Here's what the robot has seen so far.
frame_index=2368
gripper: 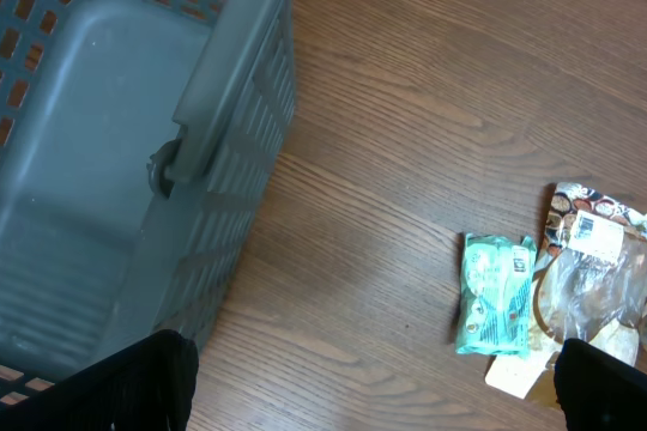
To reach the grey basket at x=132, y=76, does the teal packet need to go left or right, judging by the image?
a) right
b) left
b) left

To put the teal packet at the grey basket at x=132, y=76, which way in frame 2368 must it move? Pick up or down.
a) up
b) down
a) up

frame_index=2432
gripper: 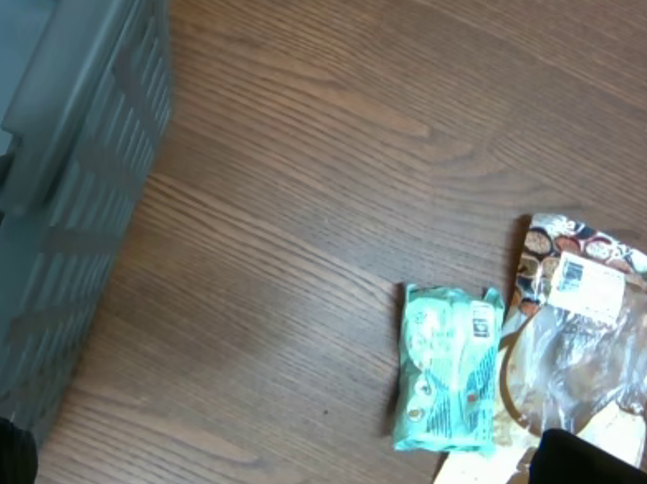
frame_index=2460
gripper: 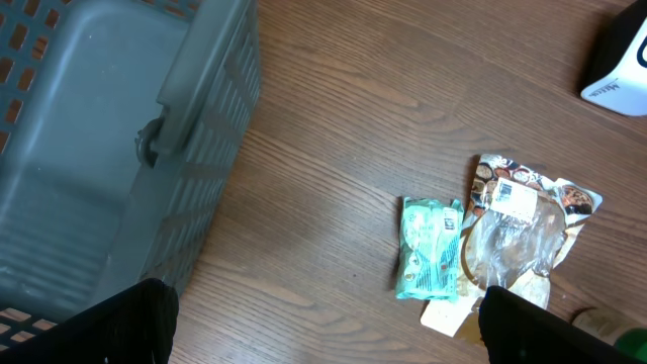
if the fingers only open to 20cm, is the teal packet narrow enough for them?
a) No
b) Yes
b) Yes

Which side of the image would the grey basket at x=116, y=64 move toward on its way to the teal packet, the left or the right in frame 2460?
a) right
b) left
a) right

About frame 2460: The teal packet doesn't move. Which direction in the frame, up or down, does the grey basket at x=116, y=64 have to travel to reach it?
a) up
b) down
b) down

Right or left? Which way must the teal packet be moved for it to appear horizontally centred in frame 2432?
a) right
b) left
b) left

